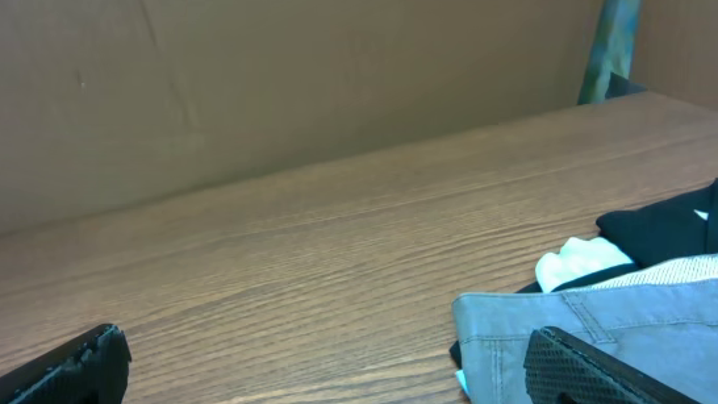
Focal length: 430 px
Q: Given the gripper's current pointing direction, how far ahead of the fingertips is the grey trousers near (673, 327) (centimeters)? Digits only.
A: 12.7
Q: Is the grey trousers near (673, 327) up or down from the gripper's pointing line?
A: down
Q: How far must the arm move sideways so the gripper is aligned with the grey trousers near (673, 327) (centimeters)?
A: right 20.7
